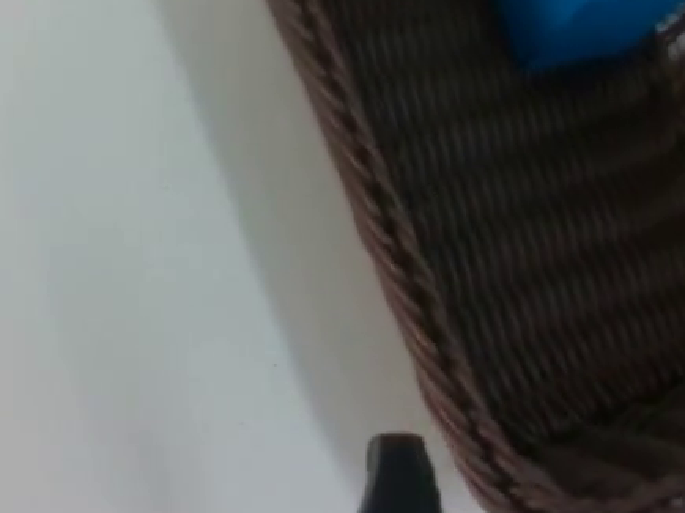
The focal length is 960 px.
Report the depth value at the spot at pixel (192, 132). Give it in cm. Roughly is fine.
40cm.
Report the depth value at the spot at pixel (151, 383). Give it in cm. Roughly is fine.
36cm.
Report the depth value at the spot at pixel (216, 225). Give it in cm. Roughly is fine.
38cm.
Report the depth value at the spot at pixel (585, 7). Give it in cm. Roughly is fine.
38cm.
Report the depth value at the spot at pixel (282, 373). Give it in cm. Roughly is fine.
37cm.
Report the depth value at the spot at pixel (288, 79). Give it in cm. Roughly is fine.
41cm.
